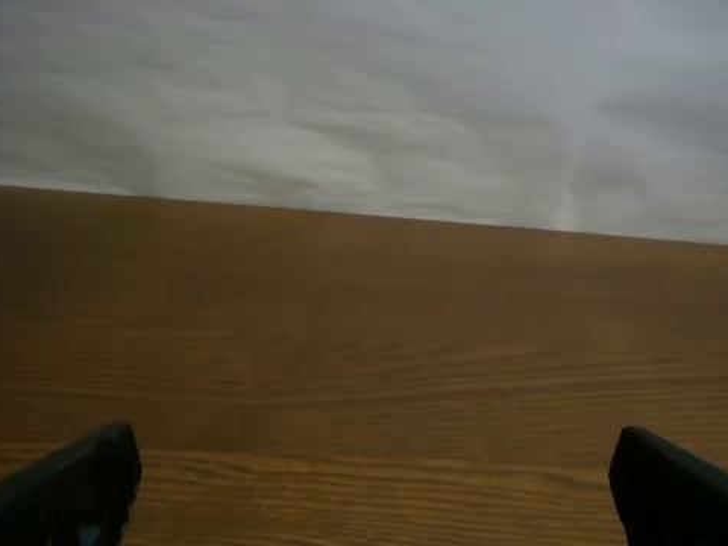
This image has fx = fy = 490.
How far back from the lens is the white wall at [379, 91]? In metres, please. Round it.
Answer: 0.58 m
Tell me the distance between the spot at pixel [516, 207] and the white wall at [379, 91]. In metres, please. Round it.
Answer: 0.23 m
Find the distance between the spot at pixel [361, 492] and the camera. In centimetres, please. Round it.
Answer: 29 cm
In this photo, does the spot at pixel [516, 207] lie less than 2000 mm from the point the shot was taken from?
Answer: Yes
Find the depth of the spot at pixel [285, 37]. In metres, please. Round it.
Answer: 0.55 m
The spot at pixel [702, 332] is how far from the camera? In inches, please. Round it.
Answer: 18 in
